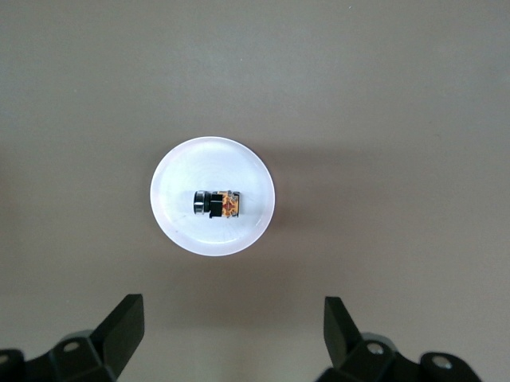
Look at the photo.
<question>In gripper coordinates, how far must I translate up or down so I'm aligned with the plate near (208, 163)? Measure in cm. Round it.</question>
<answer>7cm up</answer>
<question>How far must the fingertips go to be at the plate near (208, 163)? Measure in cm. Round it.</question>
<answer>32cm</answer>
